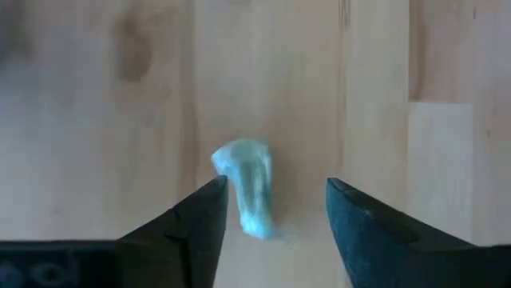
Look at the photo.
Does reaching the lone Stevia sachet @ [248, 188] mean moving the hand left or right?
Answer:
left
